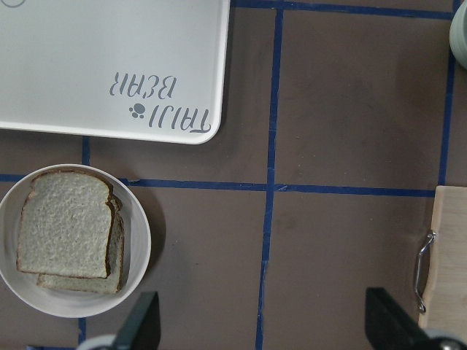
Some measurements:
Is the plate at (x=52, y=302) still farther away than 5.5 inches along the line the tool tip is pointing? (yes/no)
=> Yes
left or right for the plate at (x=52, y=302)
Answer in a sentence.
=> Relative to my fingers, the plate at (x=52, y=302) is on my left.
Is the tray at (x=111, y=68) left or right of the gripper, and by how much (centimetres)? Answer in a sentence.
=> Relative to the jaws, the side-to-side position of the tray at (x=111, y=68) is 17.1 centimetres left.
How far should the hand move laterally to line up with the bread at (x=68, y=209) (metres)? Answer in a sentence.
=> The lateral shift required before the jaws line up with the bread at (x=68, y=209) is 0.210 metres left.
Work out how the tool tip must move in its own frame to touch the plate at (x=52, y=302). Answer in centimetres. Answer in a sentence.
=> In the gripper's own frame, the offset from the fingertips to the plate at (x=52, y=302) is 25.1 centimetres left, 13.9 centimetres down and 26.7 centimetres forward.
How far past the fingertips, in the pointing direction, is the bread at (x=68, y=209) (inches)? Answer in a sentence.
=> For the fingertips to be even with the bread at (x=68, y=209), the arm must advance 9.6 inches.
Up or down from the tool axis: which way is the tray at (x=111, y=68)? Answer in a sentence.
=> In the gripper's own frame, the vertical direction toward the tray at (x=111, y=68) is up.
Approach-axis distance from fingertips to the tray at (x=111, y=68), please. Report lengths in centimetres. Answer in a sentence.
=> Along the tool axis, the tray at (x=111, y=68) sits beyond the tool tip by 29.2 centimetres.
